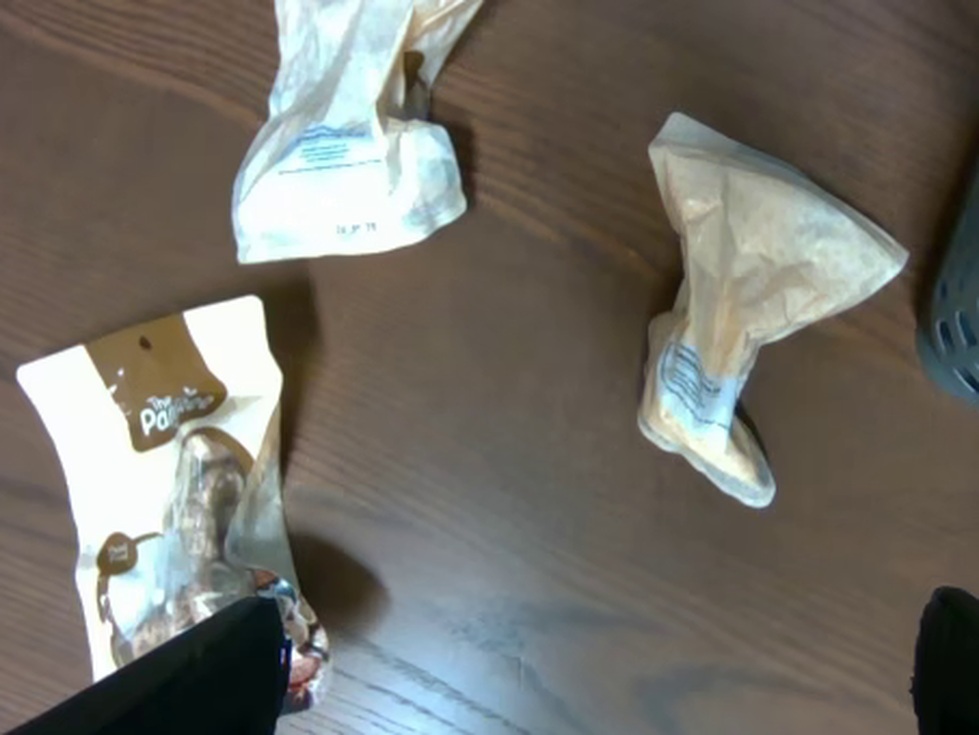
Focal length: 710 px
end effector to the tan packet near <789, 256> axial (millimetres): 295
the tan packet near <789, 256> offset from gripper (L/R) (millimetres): 124 to the right
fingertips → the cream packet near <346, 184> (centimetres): 32.0
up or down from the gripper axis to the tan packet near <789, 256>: down
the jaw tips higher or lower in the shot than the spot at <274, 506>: lower
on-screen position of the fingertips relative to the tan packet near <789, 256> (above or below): below
